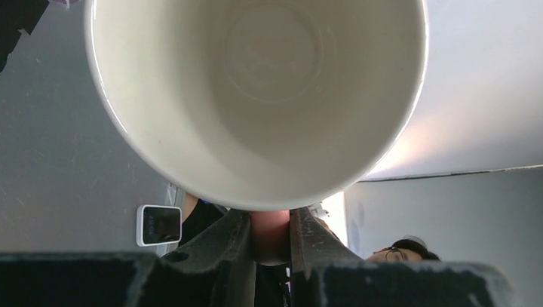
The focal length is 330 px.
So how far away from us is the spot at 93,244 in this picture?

Maybe 501 mm.

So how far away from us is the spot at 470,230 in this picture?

Maybe 2338 mm.

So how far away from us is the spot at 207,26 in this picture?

Maybe 112 mm.

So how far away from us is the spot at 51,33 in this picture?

Maybe 460 mm.

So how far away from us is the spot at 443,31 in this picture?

Maybe 1147 mm.

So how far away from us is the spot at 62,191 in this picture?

Maybe 454 mm.

